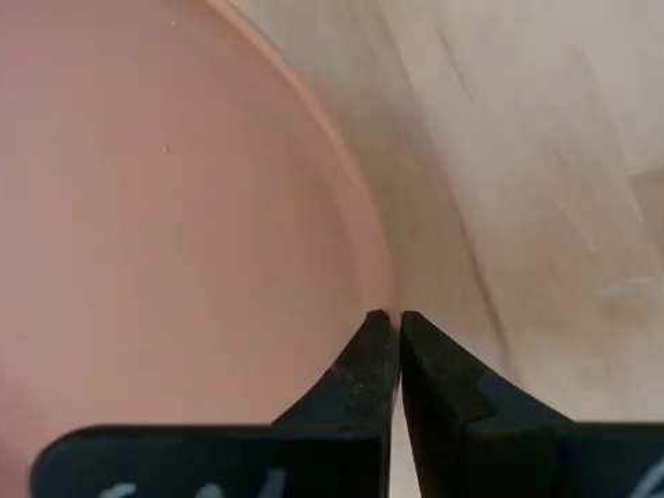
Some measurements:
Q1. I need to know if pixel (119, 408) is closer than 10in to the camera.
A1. yes

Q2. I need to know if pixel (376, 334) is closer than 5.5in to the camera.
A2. yes

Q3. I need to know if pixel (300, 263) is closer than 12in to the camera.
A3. yes

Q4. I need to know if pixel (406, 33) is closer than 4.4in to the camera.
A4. no

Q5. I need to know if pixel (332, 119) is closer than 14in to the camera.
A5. yes

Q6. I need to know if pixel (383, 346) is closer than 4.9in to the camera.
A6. yes

